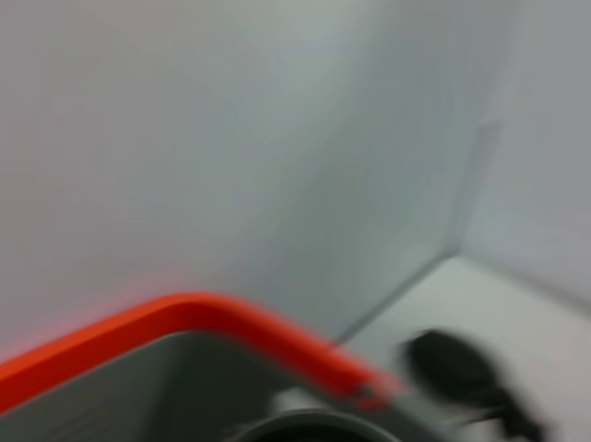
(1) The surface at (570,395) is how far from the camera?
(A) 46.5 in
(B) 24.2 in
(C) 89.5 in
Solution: B
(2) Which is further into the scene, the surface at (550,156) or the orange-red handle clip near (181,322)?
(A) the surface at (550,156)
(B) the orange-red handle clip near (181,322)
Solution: A
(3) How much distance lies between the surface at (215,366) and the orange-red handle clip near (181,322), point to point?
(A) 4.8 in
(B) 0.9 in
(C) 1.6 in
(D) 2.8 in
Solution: C
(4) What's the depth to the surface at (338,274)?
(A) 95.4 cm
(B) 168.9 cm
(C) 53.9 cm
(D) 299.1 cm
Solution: C
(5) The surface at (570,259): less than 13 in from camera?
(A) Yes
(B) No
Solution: B
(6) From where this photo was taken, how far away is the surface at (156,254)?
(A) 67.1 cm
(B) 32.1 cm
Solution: B
